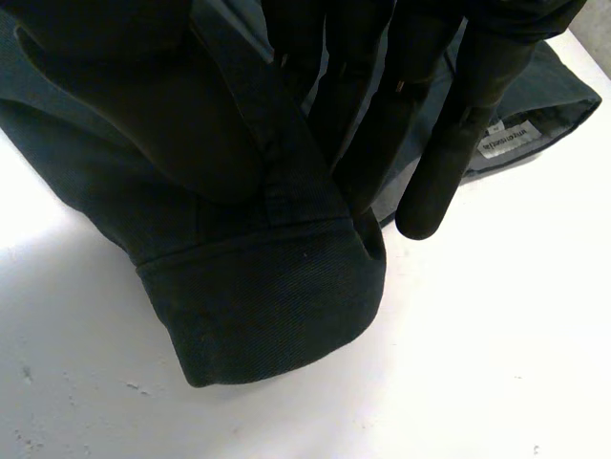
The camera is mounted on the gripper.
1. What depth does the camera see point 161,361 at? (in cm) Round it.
~13 centimeters.
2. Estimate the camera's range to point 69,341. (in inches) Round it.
~5 inches.
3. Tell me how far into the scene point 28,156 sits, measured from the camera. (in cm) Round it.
~13 centimeters.
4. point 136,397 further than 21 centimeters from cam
No.
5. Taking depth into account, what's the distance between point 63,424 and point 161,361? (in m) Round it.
~0.03 meters.
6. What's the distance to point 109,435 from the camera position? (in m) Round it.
~0.12 meters.
